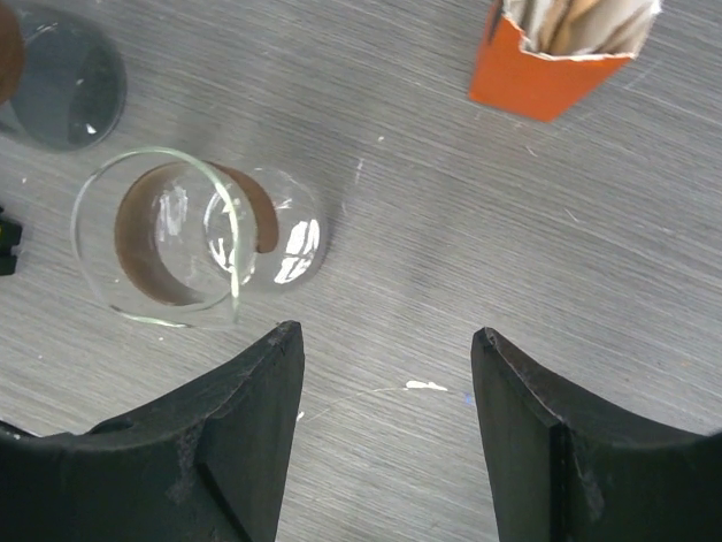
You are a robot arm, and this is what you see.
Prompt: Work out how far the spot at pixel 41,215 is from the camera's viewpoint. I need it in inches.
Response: approx. 14.2 inches

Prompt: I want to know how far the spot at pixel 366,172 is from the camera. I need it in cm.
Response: approx. 32.5 centimetres

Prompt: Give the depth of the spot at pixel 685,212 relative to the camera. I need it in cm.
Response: approx. 29.7 centimetres

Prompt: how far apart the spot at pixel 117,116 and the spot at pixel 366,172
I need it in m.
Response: approx. 0.172 metres

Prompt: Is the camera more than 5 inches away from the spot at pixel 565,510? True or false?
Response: false

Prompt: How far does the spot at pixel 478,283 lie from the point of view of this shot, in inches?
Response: approx. 12.6 inches

